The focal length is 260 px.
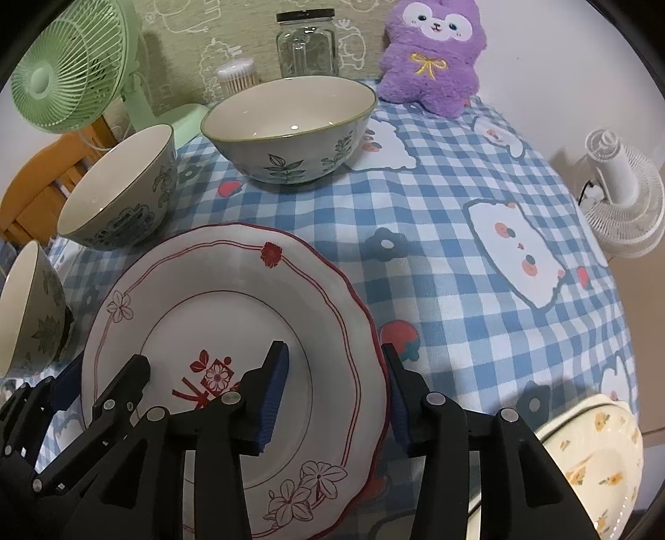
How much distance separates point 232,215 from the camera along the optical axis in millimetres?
183

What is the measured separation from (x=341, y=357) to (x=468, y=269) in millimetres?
106

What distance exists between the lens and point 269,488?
0.086m

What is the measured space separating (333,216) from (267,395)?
129 mm

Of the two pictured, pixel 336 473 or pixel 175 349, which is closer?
pixel 336 473

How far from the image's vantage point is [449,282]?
0.147 m

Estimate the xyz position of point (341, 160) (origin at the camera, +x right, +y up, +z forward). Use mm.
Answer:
(8, 86, 161)

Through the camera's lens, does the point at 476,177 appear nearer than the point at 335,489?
No

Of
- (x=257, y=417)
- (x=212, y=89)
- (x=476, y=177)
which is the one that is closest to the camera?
(x=257, y=417)

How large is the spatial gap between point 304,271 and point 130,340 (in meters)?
0.121

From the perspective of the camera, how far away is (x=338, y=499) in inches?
2.80

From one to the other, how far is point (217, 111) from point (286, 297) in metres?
0.158

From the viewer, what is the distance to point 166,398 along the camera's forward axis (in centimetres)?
11.5

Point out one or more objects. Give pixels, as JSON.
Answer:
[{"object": "white fan", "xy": [624, 195]}]

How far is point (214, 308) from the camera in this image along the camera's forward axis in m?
0.139

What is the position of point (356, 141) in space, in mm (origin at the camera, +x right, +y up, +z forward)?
(18, 97, 152)

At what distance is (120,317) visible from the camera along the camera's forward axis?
0.396 ft

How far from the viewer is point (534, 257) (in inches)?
6.09
